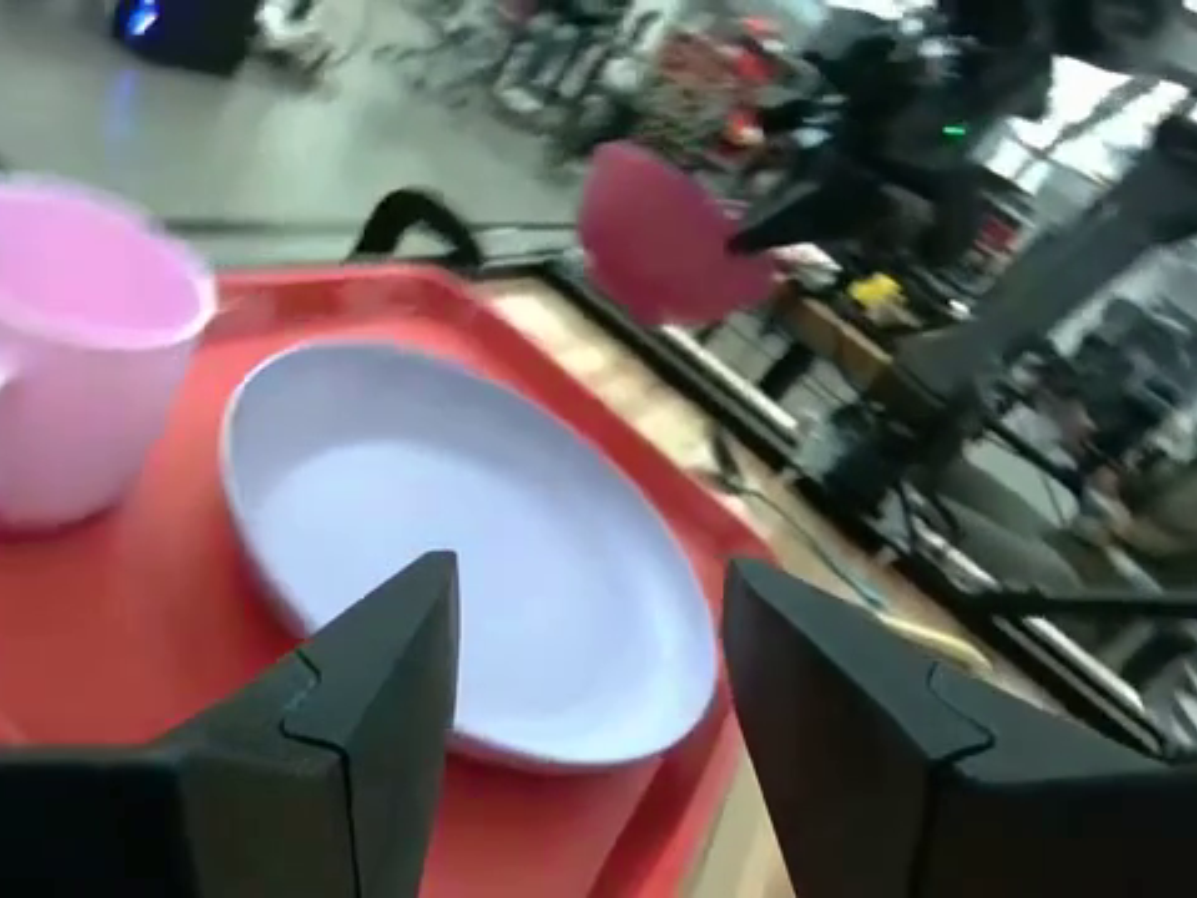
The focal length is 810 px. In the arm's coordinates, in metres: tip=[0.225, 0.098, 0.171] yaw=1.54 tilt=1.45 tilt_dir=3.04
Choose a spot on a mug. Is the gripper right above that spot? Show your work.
Mug: pixel (41, 350)
Spot straight below the gripper: below the picture
Error right in the picture ≈ -0.124 m
Error up in the picture ≈ 0.127 m
Picture right, in the arm's axes = (cos(yaw), sin(yaw)) = (cos(1.54), sin(1.54)) = (0.031, 1.000)
Picture up, in the arm's axes = (-sin(yaw), cos(yaw)) = (-1.000, 0.031)
Move = error right × picture right + error up × picture up = -0.124 × (0.031, 1.000) + 0.127 × (-1.000, 0.031) = (-0.131, -0.120) m
Target = tip + move = (0.225, 0.098) + (-0.131, -0.120) = (0.094, -0.022) m
Length of the move = √((-0.131)² + (-0.120)²) = 0.178 m
Lined up (within 0.02 m)? 0.178 ≥ 0.02, so no
